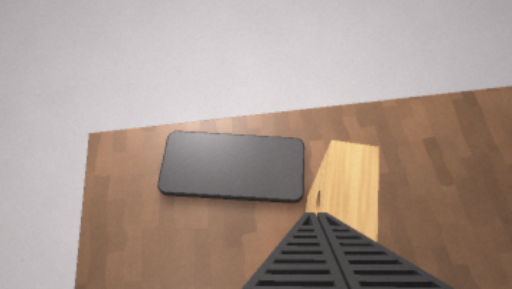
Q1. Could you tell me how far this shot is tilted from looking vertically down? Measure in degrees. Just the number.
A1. 26

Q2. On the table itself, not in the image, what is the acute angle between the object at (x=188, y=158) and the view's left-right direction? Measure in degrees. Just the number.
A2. 4

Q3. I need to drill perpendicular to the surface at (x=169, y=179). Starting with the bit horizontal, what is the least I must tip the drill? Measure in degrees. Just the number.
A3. 90

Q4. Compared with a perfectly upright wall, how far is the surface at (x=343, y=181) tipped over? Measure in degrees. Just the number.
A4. 90

